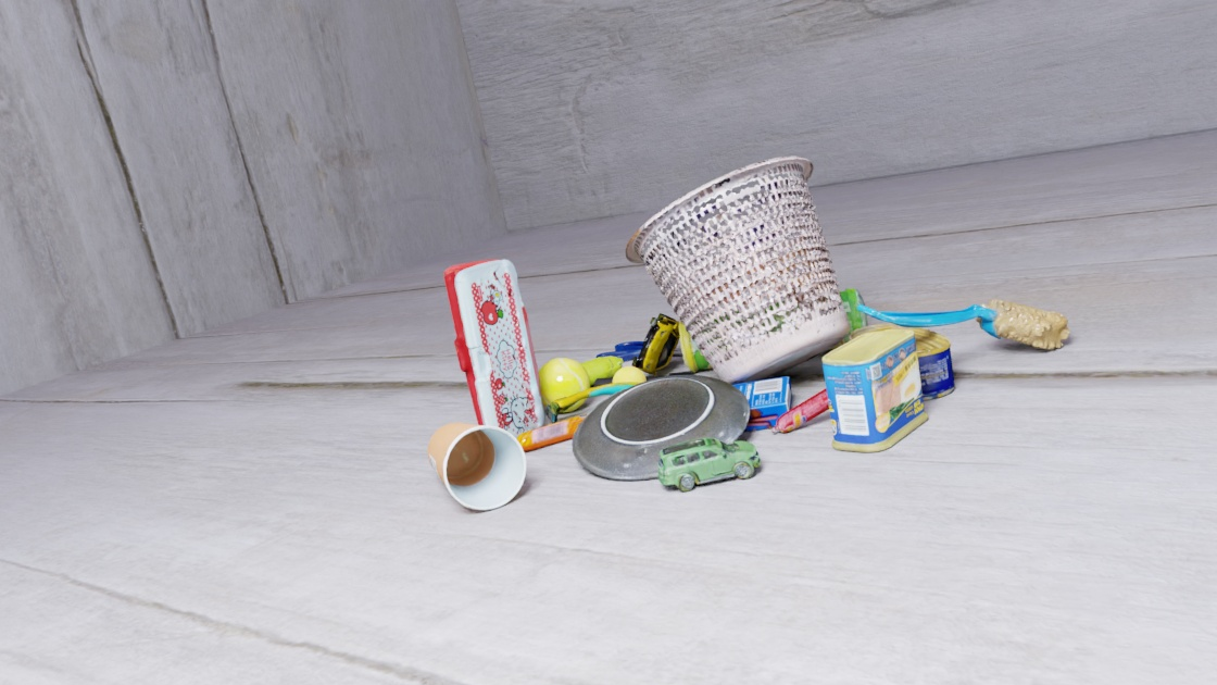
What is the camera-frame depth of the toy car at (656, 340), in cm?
124.5
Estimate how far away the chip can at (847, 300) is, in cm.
121.0
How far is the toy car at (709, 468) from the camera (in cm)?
87.4
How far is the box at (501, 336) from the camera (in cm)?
109.1
